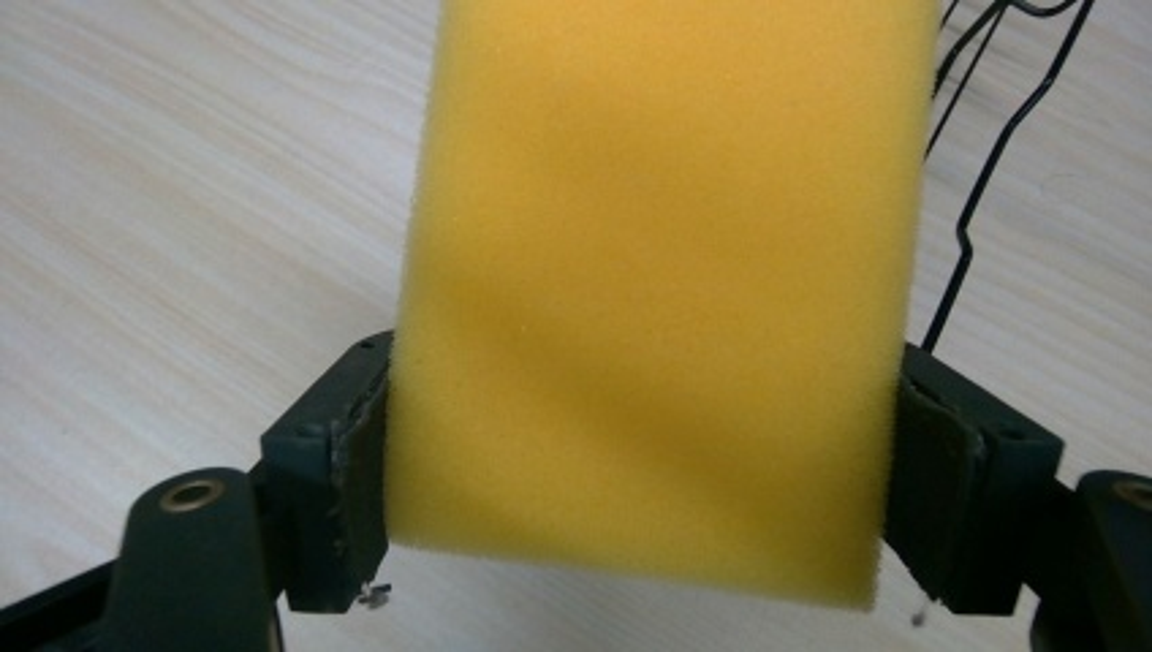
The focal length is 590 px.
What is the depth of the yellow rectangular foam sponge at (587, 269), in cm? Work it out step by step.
Real size: about 6.6 cm
Opposite edges: (408, 249), (902, 305)
Size in pixels = sqrt((902 - 408)^2 + (305 - 249)^2) = 497 px
Depth = focal length * real size / size in pixels = 590 * 6.6 / 497 = 7.8 cm
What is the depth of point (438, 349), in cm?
7.9
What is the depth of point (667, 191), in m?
0.078
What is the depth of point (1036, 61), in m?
0.270
